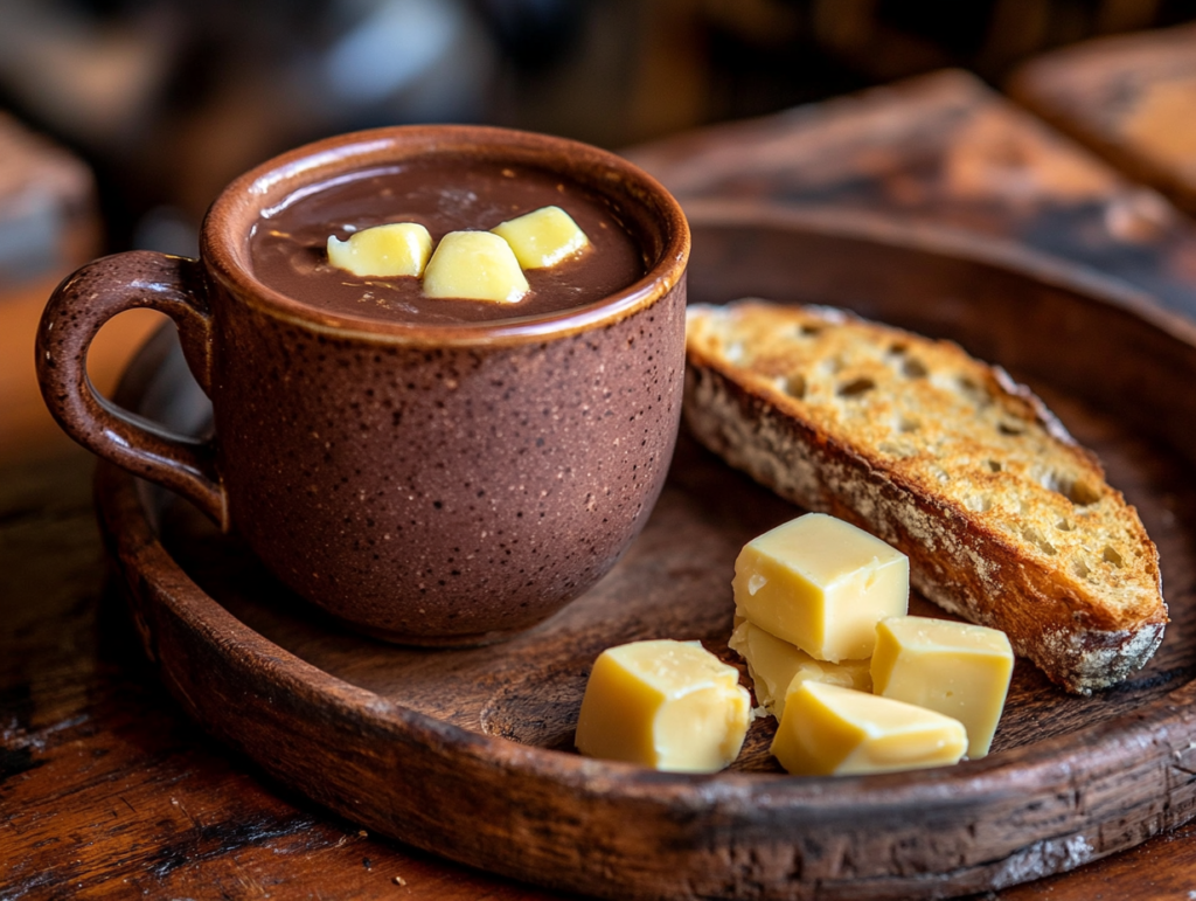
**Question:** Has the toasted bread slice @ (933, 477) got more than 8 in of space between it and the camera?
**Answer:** yep

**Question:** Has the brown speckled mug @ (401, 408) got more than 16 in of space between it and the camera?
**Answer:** nope

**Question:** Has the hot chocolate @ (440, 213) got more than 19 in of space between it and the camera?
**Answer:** nope

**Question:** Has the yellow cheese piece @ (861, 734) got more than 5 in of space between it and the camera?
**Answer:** yep

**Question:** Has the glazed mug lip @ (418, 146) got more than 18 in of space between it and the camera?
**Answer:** nope

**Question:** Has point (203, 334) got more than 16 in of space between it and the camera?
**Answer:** nope

